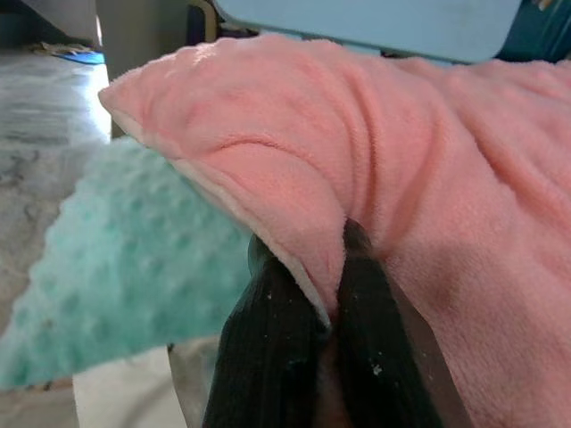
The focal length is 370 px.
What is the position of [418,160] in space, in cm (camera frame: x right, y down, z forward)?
(3.8, -1.5, 10.7)

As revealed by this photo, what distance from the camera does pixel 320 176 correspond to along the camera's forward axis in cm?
8.2

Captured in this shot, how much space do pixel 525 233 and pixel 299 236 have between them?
0.07 m

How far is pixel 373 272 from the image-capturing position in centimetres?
6.8

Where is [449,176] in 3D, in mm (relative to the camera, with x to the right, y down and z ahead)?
(46, -10, 103)

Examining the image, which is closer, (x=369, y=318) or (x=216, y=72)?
(x=369, y=318)

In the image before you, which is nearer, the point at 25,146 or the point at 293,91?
the point at 293,91

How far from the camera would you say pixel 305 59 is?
11.8 cm

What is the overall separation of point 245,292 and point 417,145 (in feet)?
0.23

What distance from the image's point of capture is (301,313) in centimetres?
6.3

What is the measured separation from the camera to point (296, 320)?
0.06m

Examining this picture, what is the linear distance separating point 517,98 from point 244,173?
12.9 centimetres

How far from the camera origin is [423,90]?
13.0cm

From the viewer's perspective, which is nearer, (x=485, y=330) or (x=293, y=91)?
(x=485, y=330)

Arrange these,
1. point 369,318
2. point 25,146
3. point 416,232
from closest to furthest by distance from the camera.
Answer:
point 369,318, point 416,232, point 25,146

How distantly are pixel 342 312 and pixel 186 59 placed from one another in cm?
12.3

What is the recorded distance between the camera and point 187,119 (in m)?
0.10

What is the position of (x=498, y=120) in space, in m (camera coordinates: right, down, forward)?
(0.074, -0.033, 0.128)

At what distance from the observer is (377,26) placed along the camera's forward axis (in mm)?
390

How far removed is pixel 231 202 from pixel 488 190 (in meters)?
0.07

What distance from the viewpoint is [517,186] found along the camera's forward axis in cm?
10.9

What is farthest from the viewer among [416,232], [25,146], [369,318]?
[25,146]

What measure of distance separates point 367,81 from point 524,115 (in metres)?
0.07
